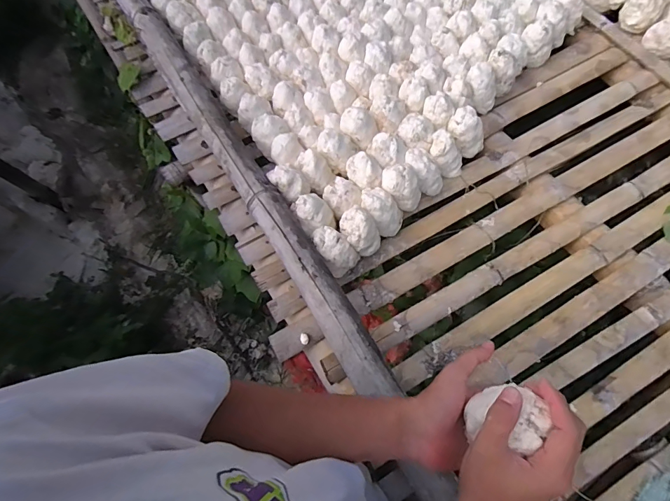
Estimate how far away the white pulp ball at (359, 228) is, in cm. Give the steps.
Edge pixels: (345, 211), (377, 250)
Physical size ≈ 9.0 cm
Size in pixels = √((377 - 345)² + (250 - 211)²) = 50 px
Focal length ≈ 390 px
Depth = focal length · physical size / size in pixels = 390 · 9.0 / 50 = 70.2 cm
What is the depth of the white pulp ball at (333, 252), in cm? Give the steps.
Edge pixels: (317, 228), (349, 270)
Physical size ≈ 9.2 cm
Size in pixels = √((349 - 317)² + (270 - 228)²) = 53 px
Depth = focal length · physical size / size in pixels = 390 · 9.2 / 53 = 67.7 cm
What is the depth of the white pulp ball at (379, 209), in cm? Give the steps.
Edge pixels: (366, 188), (396, 234)
Physical size ≈ 10.2 cm
Size in pixels = √((396 - 366)² + (234 - 188)²) = 55 px
Depth = focal length · physical size / size in pixels = 390 · 10.2 / 55 = 72.3 cm
